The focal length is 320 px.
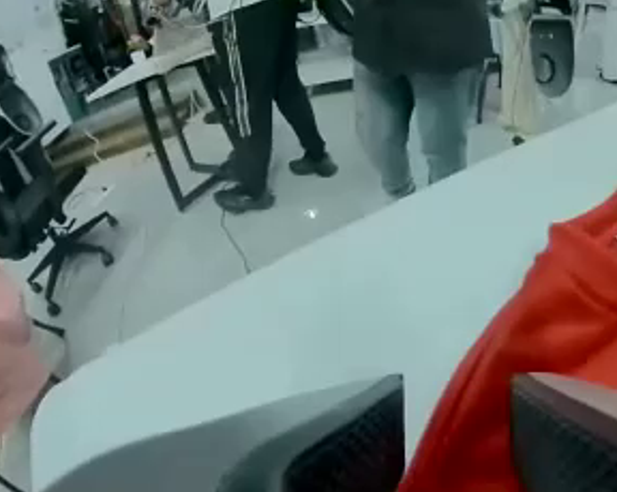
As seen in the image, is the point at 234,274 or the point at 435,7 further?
the point at 234,274

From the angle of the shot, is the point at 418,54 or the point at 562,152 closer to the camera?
the point at 562,152

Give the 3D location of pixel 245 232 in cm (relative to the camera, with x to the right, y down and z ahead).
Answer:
(-29.9, -6.4, 163.6)

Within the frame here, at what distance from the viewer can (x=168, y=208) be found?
2018mm

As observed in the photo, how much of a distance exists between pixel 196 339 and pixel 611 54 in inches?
146.20

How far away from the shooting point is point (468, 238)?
194 mm

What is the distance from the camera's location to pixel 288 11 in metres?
1.229

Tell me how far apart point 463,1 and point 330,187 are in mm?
1173

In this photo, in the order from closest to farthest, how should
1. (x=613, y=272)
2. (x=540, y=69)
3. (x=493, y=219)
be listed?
(x=613, y=272) → (x=493, y=219) → (x=540, y=69)

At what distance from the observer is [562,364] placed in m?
0.098

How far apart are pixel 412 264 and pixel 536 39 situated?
1700 mm

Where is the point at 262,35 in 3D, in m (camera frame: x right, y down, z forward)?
(-0.245, -0.834, 1.244)

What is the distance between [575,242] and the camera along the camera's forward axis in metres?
0.138

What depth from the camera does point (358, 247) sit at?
22.2 cm

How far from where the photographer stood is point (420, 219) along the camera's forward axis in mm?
221

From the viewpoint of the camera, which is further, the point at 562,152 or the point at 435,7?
the point at 435,7

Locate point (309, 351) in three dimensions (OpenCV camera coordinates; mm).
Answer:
(-1, 57, 181)

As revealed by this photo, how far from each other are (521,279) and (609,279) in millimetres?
52

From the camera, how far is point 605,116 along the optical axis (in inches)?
9.49

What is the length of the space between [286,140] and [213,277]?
114.6 cm

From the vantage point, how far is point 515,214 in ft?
0.637

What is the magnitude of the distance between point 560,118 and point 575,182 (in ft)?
6.934

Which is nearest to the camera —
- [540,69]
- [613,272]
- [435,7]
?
[613,272]
